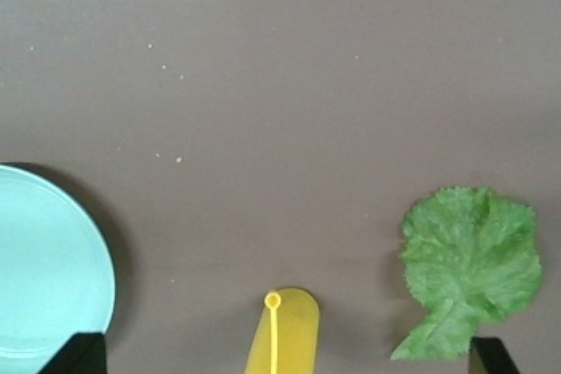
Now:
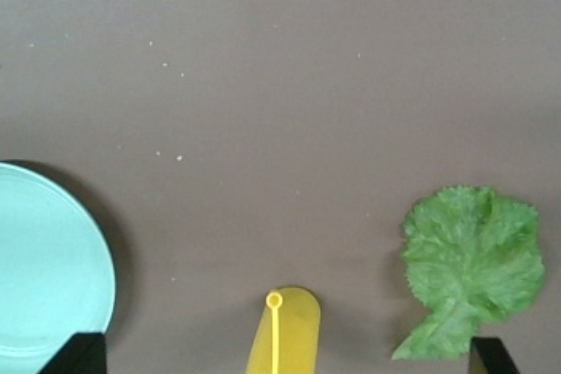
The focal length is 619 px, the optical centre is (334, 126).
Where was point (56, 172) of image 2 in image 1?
[56, 175]
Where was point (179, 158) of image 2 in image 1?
[178, 160]
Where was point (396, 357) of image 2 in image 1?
[394, 357]
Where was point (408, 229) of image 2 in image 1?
[407, 230]
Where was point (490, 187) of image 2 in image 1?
[487, 187]
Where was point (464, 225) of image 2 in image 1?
[462, 225]
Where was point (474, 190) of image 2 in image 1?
[471, 190]
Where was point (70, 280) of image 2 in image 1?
[70, 282]
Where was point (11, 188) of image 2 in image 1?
[12, 190]
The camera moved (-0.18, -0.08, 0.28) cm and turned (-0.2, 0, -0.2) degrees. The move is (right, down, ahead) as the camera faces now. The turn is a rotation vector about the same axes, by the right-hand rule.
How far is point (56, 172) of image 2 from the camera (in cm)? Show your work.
Match in image 1: (56, 175)
Lens distortion: small
Without the rotation = (56, 175) rotated by (0.2, 0, 0.2) degrees = (56, 172)
Parallax in x = 56 - 56 = 0 px, too small to triangulate
Depth ≈ 51.3 cm
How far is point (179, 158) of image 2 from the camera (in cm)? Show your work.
Match in image 1: (178, 160)
Lens distortion: small
Without the rotation = (178, 160) rotated by (0.2, 0, 0.2) degrees = (178, 157)
Parallax in x = 178 - 179 = -1 px, too small to triangulate
Depth ≈ 50.7 cm
